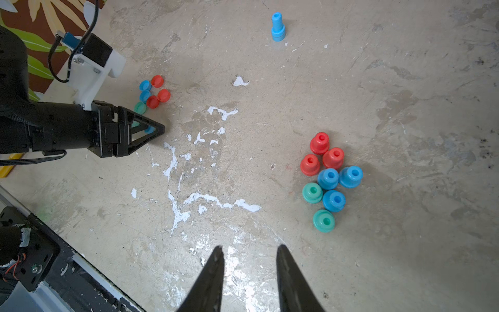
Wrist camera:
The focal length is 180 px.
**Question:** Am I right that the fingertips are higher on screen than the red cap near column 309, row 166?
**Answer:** No

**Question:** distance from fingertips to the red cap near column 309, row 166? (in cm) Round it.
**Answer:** Roughly 16 centimeters

